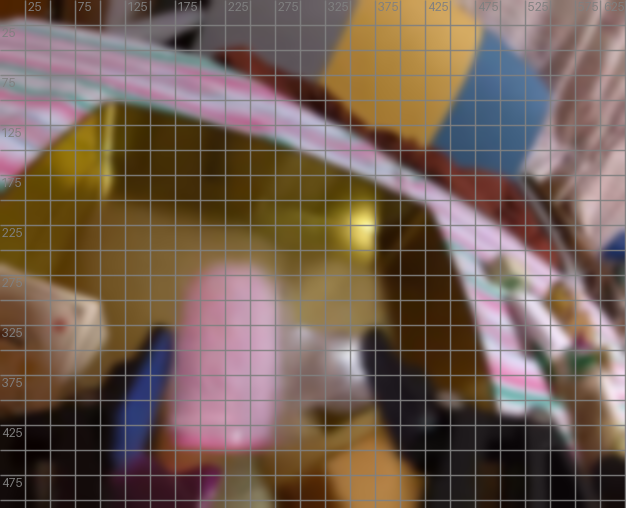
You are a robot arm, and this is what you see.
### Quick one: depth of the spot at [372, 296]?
255 mm

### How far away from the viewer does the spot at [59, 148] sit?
148 mm

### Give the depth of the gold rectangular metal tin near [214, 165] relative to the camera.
242 mm

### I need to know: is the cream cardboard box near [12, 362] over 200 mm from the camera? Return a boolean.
False

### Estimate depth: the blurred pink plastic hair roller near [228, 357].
122 mm

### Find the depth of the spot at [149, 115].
206 mm

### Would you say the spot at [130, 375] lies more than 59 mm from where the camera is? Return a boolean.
True

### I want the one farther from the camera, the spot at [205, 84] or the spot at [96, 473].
The spot at [205, 84]

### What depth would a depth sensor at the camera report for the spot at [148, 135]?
217 mm

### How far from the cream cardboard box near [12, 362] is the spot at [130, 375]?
48 mm

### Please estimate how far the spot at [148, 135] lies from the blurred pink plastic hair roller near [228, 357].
183 mm

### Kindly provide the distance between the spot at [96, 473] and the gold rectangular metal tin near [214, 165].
230 mm

